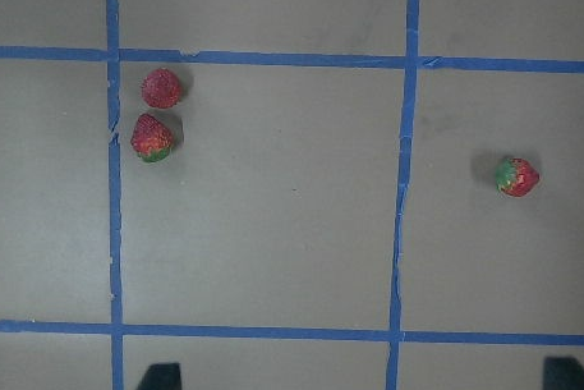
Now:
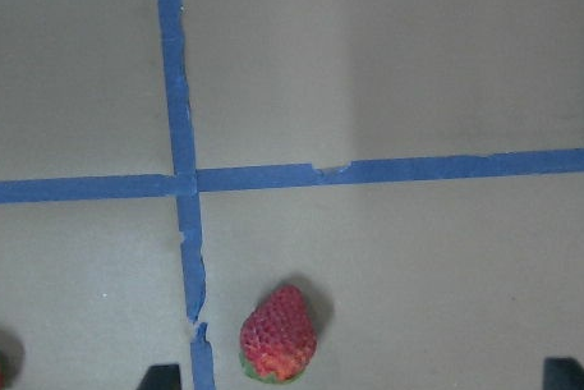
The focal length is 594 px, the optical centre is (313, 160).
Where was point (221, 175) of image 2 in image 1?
[132, 52]
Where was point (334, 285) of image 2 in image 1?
[187, 117]
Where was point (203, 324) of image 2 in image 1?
[116, 133]
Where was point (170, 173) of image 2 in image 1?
[105, 49]
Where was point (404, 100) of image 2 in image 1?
[228, 21]
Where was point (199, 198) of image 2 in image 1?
[120, 64]
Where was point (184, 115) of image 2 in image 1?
[115, 19]
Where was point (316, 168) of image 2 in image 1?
[181, 53]
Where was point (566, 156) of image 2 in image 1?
[308, 57]
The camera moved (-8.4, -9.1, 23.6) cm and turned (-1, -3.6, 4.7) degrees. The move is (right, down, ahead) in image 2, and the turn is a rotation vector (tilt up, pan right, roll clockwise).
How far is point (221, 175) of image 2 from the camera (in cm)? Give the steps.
Match in image 1: (132, 52)
Lens distortion: small
With the camera's turn undone = (132, 52) rotated by (1, 3.6, -4.7) degrees = (163, 57)
Disparity in y = 57 - 175 = -118 px
Pixels from centre = 57 - 160 = -103 px
Depth = (focal length * move down - pixels from centre * move ahead) / disparity = (594 * (-9.1) - (-103) * 23.6) / (-118) = (-5405.4 - (-2430.8)) / (-118) = -2974.6 / (-118) = 25.2 cm
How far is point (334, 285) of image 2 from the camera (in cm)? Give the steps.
Match in image 1: (187, 117)
Lens distortion: small
With the camera's turn undone = (187, 117) rotated by (1, 3.6, -4.7) degrees = (222, 116)
Disparity in y = 116 - 285 = -169 px
Pixels from centre = 116 - 160 = -44 px
Depth = (focal length * move down - pixels from centre * move ahead) / disparity = (594 * (-9.1) - (-44) * 23.6) / (-169) = (-5405.4 - (-1038.4)) / (-169) = -4367 / (-169) = 25.8 cm
